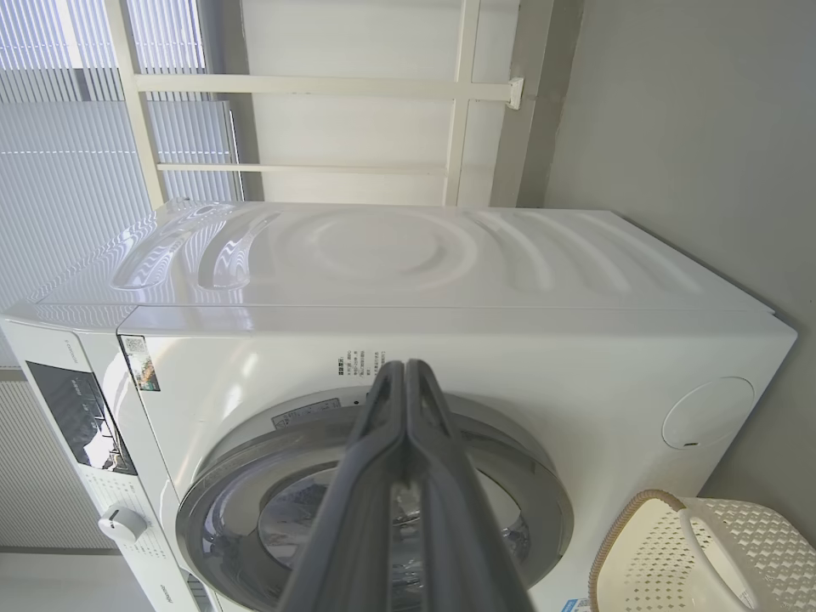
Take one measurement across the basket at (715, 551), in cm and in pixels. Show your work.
Actual span ≈ 24.4 cm
Endpoints: (599, 551), (815, 551)
Span in pixels = 815 - 599 = 216 px
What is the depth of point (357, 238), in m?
0.521
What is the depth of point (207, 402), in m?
0.413
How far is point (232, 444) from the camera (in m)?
0.411
